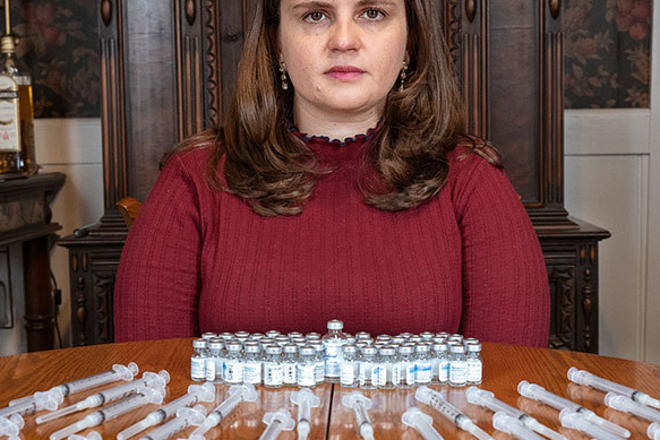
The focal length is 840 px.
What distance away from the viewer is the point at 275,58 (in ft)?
5.27

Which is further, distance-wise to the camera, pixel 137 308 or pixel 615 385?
pixel 137 308

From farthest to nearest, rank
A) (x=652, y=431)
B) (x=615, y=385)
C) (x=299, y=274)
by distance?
(x=299, y=274), (x=615, y=385), (x=652, y=431)

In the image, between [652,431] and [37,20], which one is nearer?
[652,431]

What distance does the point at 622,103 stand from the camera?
2.78 meters

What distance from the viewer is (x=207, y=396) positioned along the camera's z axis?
36.1 inches

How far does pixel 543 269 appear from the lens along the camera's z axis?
1461mm

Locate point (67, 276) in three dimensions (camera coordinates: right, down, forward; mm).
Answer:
(-913, 198, 2972)

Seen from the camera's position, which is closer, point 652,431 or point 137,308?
point 652,431

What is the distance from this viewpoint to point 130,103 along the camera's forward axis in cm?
250

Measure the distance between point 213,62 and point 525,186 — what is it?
0.99 m

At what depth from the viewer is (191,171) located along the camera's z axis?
1.55 meters

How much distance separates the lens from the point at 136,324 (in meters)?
1.46

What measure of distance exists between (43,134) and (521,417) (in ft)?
7.88

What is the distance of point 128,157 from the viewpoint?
251 centimetres

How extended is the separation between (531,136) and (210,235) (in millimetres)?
1299

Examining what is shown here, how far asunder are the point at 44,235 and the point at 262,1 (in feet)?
4.97

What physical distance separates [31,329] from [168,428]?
84.4 inches

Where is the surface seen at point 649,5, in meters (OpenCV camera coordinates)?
(1.04, -0.70, 2.72)

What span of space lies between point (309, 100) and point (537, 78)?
1186 mm

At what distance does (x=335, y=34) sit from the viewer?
138 cm

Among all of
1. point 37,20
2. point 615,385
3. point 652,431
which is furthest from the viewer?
point 37,20

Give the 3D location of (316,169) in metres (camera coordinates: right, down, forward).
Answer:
(-0.02, -0.09, 1.50)
